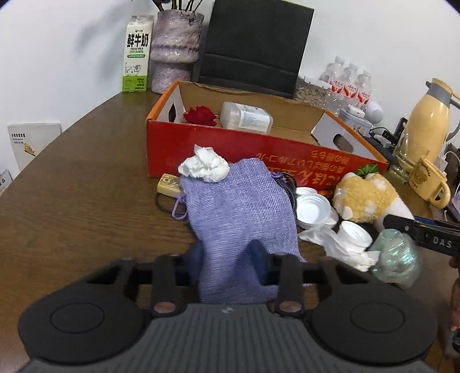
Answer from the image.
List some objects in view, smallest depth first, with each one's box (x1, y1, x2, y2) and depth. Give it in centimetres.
1. crumpled white tissue: [298, 225, 380, 272], 17.3 cm
2. purple cloth: [180, 158, 304, 304], 17.9 cm
3. crumpled white tissue: [178, 144, 230, 182], 19.1 cm
4. white plastic cap: [337, 220, 373, 248], 20.1 cm
5. yellow plush toy: [333, 172, 414, 232], 21.5 cm
6. red cardboard box: [146, 82, 388, 191], 22.4 cm
7. red flower: [183, 106, 217, 126], 34.2 cm
8. white plastic bottle: [220, 102, 273, 134], 35.0 cm
9. milk carton: [122, 16, 154, 92], 42.5 cm
10. clear water bottle: [321, 56, 345, 115], 54.9 cm
11. white plastic bottle: [342, 63, 359, 108], 56.1 cm
12. white plastic bottle: [357, 70, 372, 108], 56.3 cm

